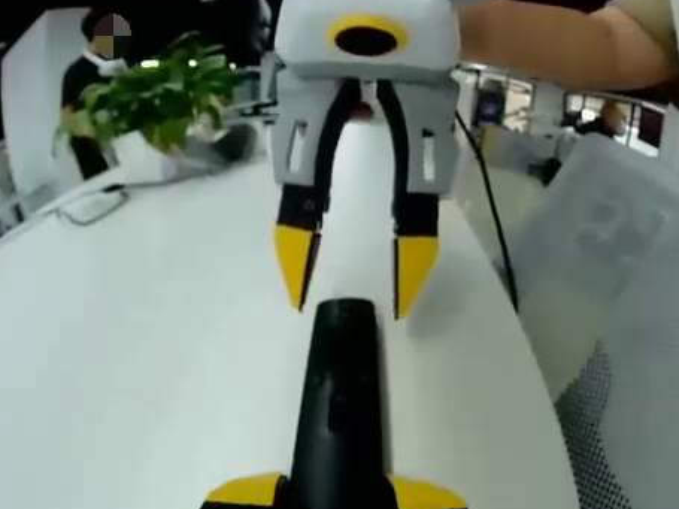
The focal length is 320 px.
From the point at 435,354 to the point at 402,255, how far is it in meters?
0.07

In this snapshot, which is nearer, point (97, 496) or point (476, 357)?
point (97, 496)

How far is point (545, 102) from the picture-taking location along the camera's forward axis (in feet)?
12.02

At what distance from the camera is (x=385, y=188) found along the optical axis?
45.6 cm

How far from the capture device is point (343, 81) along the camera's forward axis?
14.6cm

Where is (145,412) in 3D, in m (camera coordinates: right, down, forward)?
(-0.113, 0.085, 0.140)

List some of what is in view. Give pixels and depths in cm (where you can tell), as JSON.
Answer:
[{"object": "person", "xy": [79, 76]}, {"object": "potted plant", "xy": [158, 99], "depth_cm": 47.6}, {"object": "white table", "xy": [69, 382], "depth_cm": 15.2}, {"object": "black remote control", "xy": [336, 427], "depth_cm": 11.4}]

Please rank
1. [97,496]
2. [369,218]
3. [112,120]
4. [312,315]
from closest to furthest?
[97,496] < [312,315] < [369,218] < [112,120]

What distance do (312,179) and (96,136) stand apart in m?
0.59

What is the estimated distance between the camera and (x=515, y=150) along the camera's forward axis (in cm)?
389.9

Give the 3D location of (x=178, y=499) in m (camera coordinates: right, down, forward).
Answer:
(-0.076, 0.108, 0.098)

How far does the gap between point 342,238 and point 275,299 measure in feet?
0.36

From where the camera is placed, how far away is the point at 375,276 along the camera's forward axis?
25.3cm

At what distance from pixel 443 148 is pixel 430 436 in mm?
143

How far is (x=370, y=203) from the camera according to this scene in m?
0.40

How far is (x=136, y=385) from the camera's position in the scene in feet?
0.51

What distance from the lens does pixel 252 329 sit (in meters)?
0.20

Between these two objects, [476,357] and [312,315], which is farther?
[312,315]
